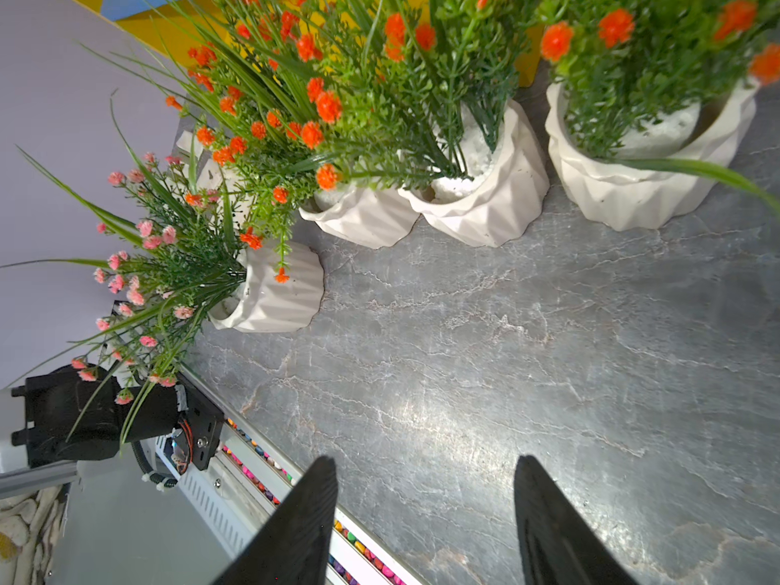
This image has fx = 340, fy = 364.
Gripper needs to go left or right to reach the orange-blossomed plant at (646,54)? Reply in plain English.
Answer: To center on the orange-blossomed plant at (646,54), the arm must translate right.
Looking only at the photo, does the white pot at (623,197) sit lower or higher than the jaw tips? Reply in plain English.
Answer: The white pot at (623,197) is higher in the photo.
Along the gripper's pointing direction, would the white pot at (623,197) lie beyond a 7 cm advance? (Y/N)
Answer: Y
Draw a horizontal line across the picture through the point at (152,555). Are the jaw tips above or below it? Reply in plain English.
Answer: The jaw tips appear above the point at (152,555) in the picture.
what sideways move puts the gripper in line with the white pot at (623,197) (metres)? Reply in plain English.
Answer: Centering the tool tip on the white pot at (623,197) calls for a sideways translation of 0.099 m right.
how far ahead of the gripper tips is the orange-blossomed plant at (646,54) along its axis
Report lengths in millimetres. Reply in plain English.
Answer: In the pointing direction, the distance still to close between the jaws and the orange-blossomed plant at (646,54) is 76 mm.
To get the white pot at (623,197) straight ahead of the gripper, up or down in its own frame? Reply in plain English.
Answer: To aim directly at the white pot at (623,197), the end effector must shift, in its own frame, up.
